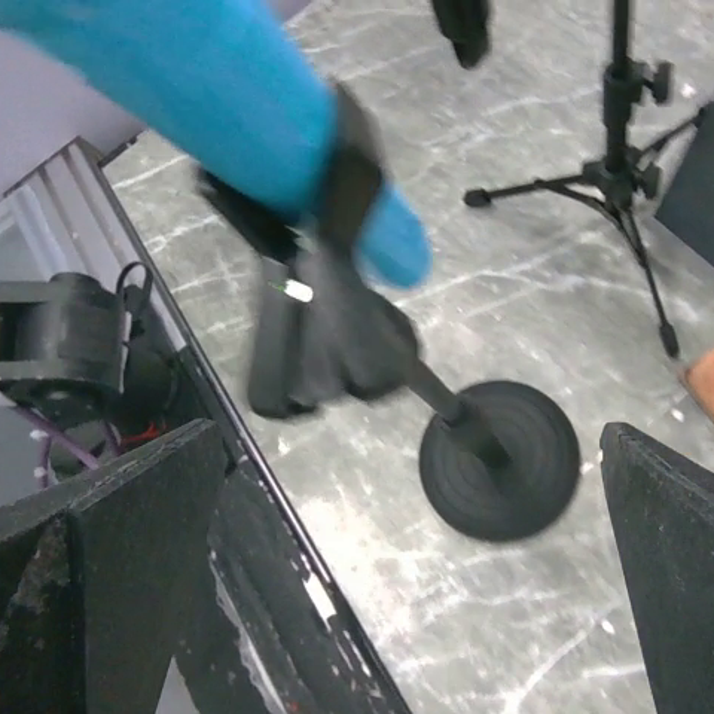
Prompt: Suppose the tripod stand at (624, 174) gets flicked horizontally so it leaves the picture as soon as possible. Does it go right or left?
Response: Right.

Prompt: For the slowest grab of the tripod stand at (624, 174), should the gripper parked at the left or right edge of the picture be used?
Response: Left.

